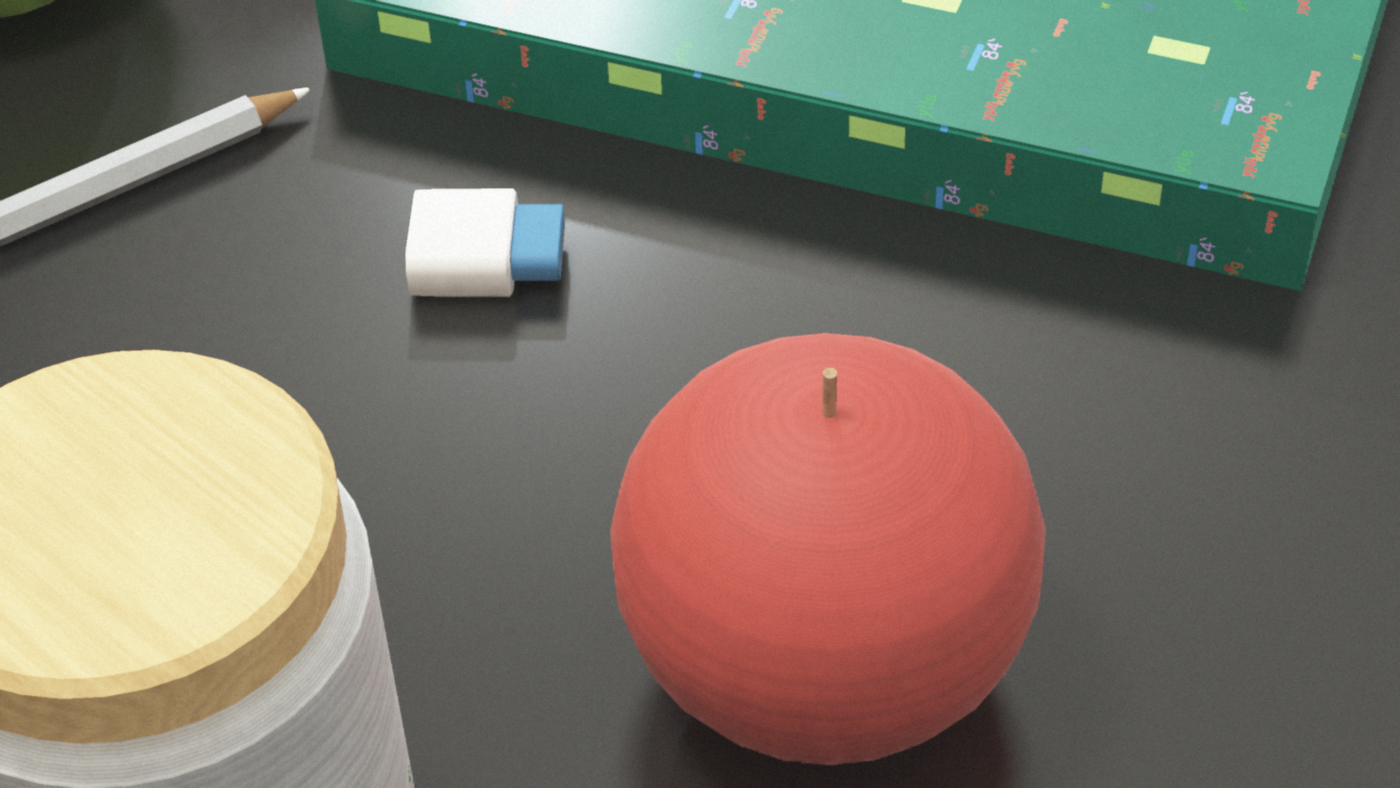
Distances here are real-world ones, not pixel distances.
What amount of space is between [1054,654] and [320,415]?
165 millimetres

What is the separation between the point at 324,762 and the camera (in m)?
0.402

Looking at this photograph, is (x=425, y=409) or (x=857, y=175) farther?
(x=857, y=175)

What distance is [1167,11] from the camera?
0.604 metres

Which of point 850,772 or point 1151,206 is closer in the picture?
point 850,772

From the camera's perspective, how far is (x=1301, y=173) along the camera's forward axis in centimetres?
56.6

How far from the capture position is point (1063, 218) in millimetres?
586

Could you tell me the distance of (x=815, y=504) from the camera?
17.54 inches

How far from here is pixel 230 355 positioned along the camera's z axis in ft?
1.874

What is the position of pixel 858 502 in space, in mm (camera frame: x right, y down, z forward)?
(27, 19, 445)

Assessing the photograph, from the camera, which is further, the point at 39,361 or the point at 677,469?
the point at 39,361

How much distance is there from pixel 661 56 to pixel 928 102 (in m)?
0.063

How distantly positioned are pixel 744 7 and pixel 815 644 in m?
0.211

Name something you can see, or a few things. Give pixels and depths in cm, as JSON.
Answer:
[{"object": "plug", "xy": [481, 242], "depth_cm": 57.4}]

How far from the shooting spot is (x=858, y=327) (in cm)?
57.2

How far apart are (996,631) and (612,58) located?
0.651ft

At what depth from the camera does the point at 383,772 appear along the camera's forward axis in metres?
0.425

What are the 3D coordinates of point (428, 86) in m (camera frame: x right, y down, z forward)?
(-0.065, -0.074, 0.628)
